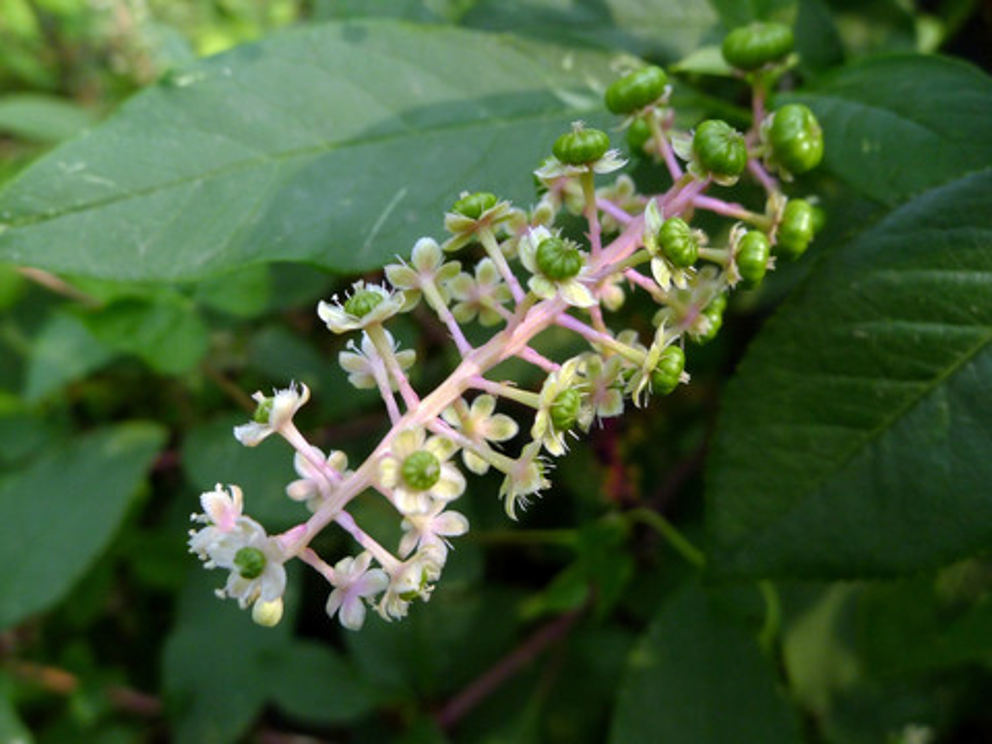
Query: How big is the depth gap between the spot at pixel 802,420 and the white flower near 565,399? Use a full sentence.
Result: Taking the white flower near 565,399 as the reference, the spot at pixel 802,420 is farther away by 21 millimeters.
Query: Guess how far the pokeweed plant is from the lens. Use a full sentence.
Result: Measured from the camera, the pokeweed plant is 132 millimeters away.
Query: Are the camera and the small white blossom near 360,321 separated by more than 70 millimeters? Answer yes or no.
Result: yes
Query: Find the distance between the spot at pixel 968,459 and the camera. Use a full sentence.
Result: The range from the camera to the spot at pixel 968,459 is 141 millimeters.
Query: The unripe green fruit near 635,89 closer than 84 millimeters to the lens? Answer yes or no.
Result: no
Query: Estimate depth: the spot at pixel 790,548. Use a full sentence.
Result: The range from the camera to the spot at pixel 790,548 is 148 millimeters.
